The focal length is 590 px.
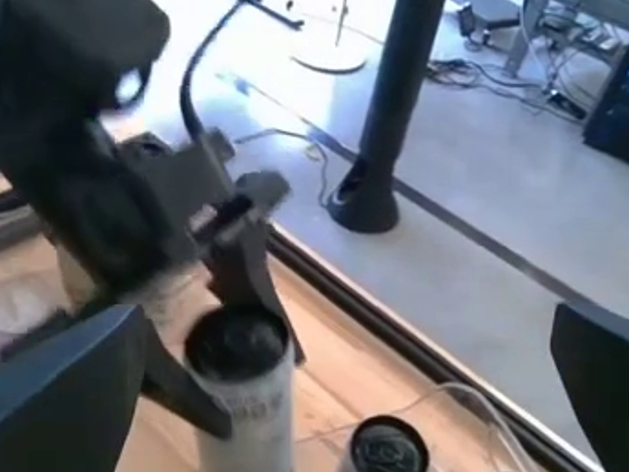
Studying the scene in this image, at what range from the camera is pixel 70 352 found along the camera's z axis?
0.268ft

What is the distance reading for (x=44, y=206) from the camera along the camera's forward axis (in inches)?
11.23

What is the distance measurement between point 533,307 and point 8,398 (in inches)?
80.22

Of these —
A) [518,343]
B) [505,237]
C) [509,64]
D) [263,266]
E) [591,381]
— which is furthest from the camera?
[509,64]

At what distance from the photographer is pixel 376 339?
26.11 inches

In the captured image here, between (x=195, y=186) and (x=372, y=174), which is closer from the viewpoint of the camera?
(x=195, y=186)

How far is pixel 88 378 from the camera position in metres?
0.08

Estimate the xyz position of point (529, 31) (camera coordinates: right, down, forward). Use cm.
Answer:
(113.8, -108.2, 312.0)

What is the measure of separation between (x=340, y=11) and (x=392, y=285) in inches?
81.81

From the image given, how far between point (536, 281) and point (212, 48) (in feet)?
6.29

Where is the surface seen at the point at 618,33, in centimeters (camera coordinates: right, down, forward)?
(151.8, -101.0, 294.2)

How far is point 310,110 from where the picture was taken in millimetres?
2643

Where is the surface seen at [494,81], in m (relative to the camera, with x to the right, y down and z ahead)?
(0.948, -0.816, 3.107)

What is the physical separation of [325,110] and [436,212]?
757 mm

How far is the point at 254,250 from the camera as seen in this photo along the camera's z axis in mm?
320

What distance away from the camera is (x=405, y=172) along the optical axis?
2.41 meters

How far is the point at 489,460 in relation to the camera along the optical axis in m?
0.58

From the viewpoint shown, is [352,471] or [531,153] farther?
[531,153]

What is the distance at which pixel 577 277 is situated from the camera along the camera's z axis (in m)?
2.09

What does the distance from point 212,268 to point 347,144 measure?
2.19 metres

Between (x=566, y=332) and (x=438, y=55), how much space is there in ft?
10.91

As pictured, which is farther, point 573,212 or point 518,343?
point 573,212

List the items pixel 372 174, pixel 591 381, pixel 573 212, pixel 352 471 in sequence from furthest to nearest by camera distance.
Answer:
pixel 573 212 > pixel 372 174 > pixel 352 471 > pixel 591 381
